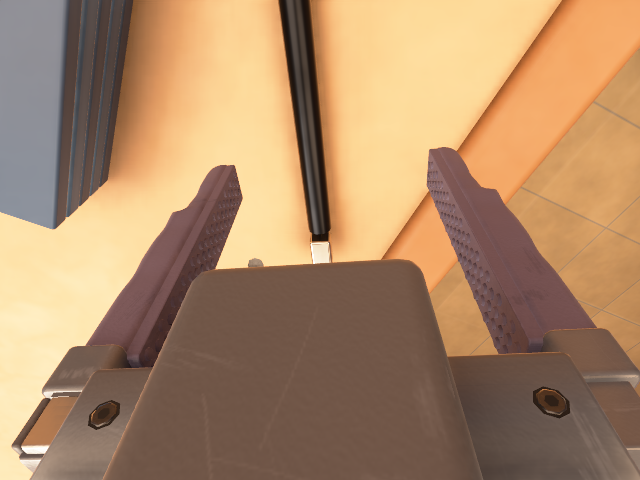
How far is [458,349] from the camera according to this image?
1734 millimetres

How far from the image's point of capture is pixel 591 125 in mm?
1140

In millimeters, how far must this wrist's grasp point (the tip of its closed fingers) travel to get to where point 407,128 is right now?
88

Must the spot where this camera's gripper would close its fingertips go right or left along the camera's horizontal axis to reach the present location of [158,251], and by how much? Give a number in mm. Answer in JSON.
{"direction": "left", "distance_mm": 53}

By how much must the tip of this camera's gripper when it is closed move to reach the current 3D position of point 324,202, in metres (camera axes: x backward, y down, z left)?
(-0.079, 0.004, 0.002)

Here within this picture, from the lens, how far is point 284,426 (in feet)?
0.11

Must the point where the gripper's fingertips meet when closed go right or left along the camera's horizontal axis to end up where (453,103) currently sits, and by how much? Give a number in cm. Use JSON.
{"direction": "right", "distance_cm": 7.2}

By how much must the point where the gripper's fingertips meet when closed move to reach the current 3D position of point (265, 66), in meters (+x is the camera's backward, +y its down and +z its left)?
(-0.046, -0.067, 0.035)

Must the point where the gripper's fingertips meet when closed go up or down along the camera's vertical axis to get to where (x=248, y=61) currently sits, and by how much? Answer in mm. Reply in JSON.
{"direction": "up", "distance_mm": 70}

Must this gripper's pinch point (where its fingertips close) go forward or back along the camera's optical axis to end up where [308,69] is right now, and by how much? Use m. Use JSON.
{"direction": "forward", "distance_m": 0.033}

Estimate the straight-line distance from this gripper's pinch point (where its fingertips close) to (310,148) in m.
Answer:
0.06

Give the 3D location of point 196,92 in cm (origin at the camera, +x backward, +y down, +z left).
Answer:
(-22.1, -8.5, 7.1)

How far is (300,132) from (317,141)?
0.01 metres

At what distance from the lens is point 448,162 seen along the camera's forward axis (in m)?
0.14

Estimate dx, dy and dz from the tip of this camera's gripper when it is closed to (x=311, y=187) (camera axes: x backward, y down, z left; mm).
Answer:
(-71, -4, 10)

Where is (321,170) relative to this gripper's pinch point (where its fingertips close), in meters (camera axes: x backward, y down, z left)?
(-0.066, -0.014, 0.004)

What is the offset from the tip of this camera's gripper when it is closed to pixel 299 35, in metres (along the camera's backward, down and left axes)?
(-0.023, -0.072, 0.015)

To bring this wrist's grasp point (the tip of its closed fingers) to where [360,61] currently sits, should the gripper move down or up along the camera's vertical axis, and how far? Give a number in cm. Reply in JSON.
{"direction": "up", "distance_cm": 6.9}

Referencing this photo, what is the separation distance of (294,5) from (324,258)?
0.15 metres
